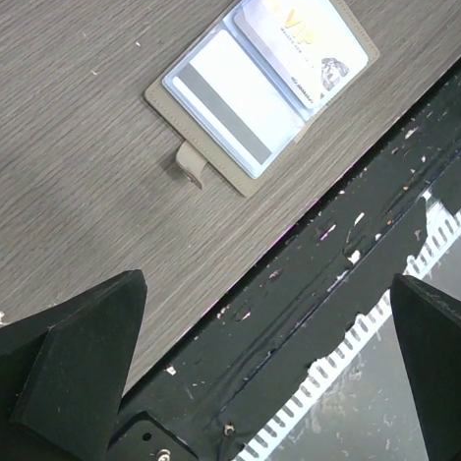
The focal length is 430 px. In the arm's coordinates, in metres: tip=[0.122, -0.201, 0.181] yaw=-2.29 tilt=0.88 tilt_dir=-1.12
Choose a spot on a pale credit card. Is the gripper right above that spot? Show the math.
Pale credit card: pixel (290, 23)
Spot straight below the gripper: (167, 233)
Offset right in the image ≈ 0.084 m
Offset up in the image ≈ 0.149 m
Image right, in the arm's axes = (cos(yaw), sin(yaw)) = (cos(-2.29), sin(-2.29)) = (-0.659, -0.752)
Image up, in the arm's axes = (-sin(yaw), cos(yaw)) = (0.752, -0.659)
Move = offset right × image right + offset up × image up = 0.084 × (-0.659, -0.752) + 0.149 × (0.752, -0.659) = (0.057, -0.161) m
Goal = tip + move = (0.122, -0.201) + (0.057, -0.161) = (0.179, -0.362) m
Distance to move = √(0.057² + (-0.161)²) = 0.171 m
Lined up (within 0.02 m)? 0.171 ≥ 0.02, so no
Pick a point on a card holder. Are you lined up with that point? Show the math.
Card holder: pixel (241, 116)
Spot straight below the gripper: (167, 233)
Offset right in the image ≈ 0.051 m
Offset up in the image ≈ 0.083 m
Image right, in the arm's axes = (cos(yaw), sin(yaw)) = (cos(-2.29), sin(-2.29)) = (-0.659, -0.752)
Image up, in the arm's axes = (-sin(yaw), cos(yaw)) = (0.752, -0.659)
Move = offset right × image right + offset up × image up = 0.051 × (-0.659, -0.752) + 0.083 × (0.752, -0.659) = (0.029, -0.093) m
Goal = tip + move = (0.122, -0.201) + (0.029, -0.093) = (0.151, -0.294) m
Distance to move = √(0.029² + (-0.093)²) = 0.097 m
Lined up (within 0.02 m)? 0.097 ≥ 0.02, so no
